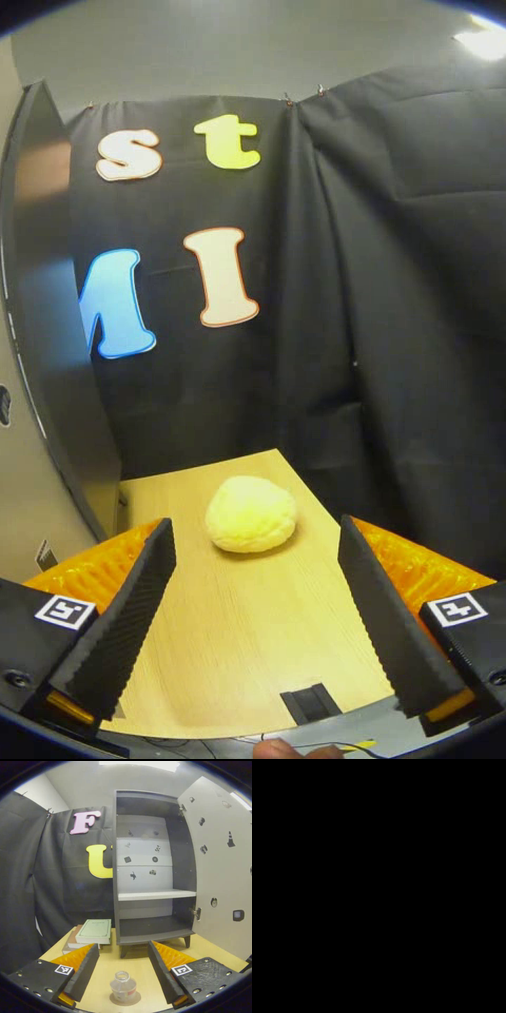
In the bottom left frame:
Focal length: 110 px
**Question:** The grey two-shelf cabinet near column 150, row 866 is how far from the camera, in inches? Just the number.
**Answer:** 28.5

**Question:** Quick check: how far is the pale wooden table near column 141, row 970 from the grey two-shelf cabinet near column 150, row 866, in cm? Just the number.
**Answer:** 69.0

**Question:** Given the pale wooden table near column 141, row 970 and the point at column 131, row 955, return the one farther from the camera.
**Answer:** point at column 131, row 955

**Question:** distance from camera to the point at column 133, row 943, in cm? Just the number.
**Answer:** 42.1

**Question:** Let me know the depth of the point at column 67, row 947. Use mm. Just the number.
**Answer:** 471

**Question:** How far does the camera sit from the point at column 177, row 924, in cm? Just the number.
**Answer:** 55.2

